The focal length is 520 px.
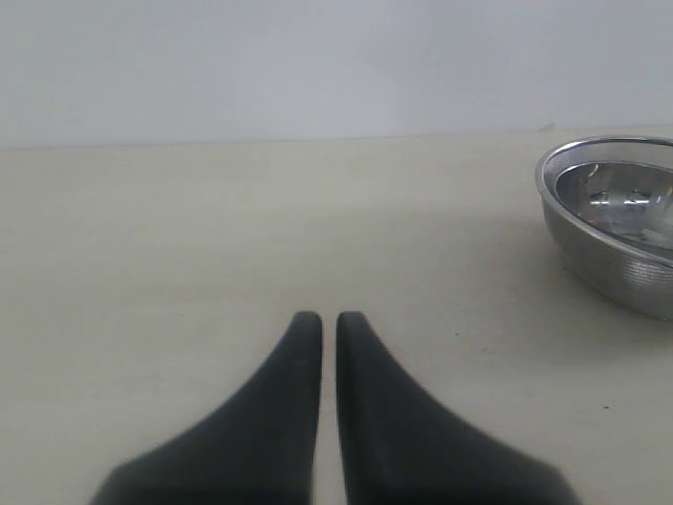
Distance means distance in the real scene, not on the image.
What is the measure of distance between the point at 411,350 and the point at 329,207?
207mm

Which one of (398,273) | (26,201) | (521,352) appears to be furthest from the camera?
(26,201)

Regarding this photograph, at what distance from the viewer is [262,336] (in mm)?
382

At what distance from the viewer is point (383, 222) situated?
0.513m

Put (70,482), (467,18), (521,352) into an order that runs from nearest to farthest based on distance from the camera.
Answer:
(70,482)
(521,352)
(467,18)

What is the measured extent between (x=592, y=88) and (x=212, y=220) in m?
0.519

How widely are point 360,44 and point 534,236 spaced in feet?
0.991

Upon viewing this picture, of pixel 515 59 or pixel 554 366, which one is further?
pixel 515 59

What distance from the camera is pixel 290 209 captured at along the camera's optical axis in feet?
1.742

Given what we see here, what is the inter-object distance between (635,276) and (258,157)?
42.8 cm

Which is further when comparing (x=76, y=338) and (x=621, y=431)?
(x=76, y=338)

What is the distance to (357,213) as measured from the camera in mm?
528

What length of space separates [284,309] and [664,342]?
279mm

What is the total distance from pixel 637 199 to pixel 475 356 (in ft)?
0.715

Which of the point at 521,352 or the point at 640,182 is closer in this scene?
the point at 521,352

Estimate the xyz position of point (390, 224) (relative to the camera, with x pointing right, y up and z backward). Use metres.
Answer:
(0.055, 0.004, -0.510)

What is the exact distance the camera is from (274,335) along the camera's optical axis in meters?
0.382

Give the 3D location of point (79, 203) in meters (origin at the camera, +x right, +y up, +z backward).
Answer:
(-0.264, 0.026, -0.540)

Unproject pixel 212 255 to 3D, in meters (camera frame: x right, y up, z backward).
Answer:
(-0.110, -0.024, -0.466)

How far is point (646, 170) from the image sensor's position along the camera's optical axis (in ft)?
1.495

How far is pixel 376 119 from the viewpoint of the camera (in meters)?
0.674

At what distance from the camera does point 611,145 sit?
0.489 meters

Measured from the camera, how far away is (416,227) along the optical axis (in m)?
0.505
